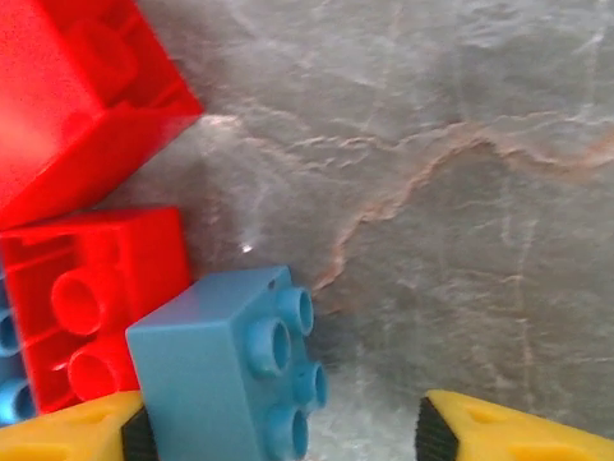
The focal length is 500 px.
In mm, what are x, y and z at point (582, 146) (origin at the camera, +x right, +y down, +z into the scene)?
(45, -14, 84)

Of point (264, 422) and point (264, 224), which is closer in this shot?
point (264, 422)

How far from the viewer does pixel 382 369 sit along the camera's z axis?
103 mm

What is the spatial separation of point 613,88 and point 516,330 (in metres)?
0.044

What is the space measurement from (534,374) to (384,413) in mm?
30

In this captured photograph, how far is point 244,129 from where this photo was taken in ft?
0.330

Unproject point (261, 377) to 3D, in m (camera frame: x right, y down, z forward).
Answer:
(-0.008, 0.024, 0.081)

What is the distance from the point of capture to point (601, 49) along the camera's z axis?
80mm

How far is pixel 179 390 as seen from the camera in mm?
80

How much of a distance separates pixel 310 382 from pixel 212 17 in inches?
2.89

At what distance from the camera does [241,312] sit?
81 millimetres

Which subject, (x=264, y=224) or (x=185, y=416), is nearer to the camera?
(x=185, y=416)

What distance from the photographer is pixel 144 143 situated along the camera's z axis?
0.096 metres

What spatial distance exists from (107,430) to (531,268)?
0.247 ft

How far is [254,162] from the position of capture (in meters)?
0.102

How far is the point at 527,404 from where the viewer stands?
96 mm

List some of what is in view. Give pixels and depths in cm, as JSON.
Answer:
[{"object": "small light blue brick", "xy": [212, 402], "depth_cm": 7.9}, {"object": "red cube", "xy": [38, 90], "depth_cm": 7.6}, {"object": "red brick", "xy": [96, 293], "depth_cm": 9.3}]
